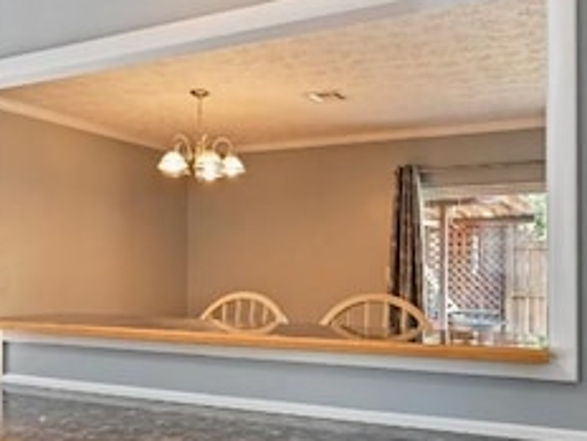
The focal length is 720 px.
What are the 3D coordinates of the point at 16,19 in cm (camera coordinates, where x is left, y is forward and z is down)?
(103, 266, -73)

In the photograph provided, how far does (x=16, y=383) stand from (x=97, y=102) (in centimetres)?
255

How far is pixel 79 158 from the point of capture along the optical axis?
531 cm

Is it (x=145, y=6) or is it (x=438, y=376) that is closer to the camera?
(x=438, y=376)

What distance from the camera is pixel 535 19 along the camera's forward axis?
3307 millimetres

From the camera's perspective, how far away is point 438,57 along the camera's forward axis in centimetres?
383

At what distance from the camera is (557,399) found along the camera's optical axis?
5.79ft

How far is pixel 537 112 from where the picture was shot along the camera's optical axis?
5.16 metres

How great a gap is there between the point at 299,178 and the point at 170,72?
241 centimetres

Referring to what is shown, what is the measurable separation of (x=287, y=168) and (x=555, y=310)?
4.62 metres

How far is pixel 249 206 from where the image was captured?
642 cm

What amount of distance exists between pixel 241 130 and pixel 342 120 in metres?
0.84

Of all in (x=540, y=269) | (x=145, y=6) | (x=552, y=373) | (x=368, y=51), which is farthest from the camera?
(x=540, y=269)

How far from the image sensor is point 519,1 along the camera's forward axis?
3.07 m

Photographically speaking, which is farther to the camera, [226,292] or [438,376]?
[226,292]

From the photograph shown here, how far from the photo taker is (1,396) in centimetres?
239

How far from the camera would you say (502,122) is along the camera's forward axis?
5.45 metres

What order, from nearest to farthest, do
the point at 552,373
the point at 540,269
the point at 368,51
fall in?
the point at 552,373, the point at 368,51, the point at 540,269

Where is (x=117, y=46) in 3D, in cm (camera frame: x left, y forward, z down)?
(59, 239, -56)

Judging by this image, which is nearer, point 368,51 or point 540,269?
point 368,51

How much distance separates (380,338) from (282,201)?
163 inches

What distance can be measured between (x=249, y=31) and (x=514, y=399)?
50.0 inches

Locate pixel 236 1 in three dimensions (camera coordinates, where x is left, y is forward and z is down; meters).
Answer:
(0.18, 2.22, -0.65)
